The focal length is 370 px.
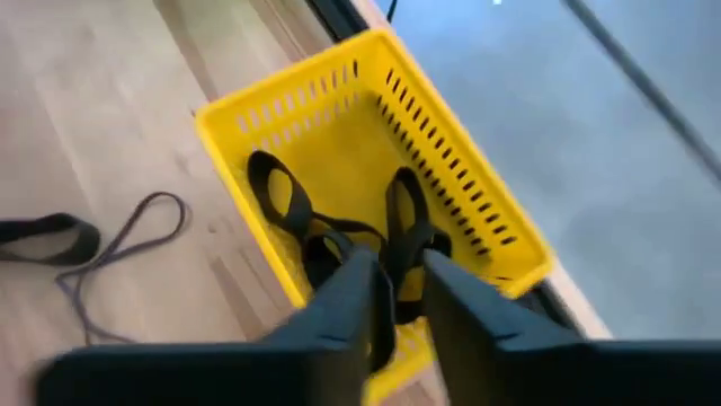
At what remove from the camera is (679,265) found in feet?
2.830

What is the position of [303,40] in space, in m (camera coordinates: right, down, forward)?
(-0.045, -0.115, 0.258)

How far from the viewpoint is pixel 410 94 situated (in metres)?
0.200

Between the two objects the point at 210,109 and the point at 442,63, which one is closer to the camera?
the point at 210,109

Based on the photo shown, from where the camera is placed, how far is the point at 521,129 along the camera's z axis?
90.7 cm

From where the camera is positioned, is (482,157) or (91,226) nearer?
(482,157)

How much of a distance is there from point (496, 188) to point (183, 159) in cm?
18.4

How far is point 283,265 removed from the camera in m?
0.159

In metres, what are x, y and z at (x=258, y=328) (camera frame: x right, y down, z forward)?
(-0.061, 0.069, 0.203)

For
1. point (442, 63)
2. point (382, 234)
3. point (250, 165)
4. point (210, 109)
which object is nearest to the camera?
point (210, 109)

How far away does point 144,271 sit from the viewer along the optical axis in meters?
0.204

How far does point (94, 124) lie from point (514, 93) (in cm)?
93.0

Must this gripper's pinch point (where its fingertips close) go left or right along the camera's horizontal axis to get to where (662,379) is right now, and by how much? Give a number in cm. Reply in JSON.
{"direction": "right", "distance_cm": 1.8}

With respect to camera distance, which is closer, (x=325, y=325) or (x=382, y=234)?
(x=325, y=325)

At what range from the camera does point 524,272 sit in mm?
174

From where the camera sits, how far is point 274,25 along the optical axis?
10.18 inches

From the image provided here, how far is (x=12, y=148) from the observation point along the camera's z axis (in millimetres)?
215

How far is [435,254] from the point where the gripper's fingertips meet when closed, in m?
0.012

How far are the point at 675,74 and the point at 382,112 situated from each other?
1.255 m

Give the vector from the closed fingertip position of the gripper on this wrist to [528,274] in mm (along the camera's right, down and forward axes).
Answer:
(64, 14, 59)

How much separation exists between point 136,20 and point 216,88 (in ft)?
0.251

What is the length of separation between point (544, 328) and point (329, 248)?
13.6cm

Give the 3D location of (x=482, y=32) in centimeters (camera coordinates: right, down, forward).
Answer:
(31.0, -46.4, 98.7)

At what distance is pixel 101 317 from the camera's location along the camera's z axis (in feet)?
0.640

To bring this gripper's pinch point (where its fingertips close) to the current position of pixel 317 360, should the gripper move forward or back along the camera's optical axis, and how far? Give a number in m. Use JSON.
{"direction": "back", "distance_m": 0.074}

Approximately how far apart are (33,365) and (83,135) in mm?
129

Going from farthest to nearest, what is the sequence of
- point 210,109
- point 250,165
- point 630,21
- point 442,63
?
point 630,21, point 442,63, point 250,165, point 210,109
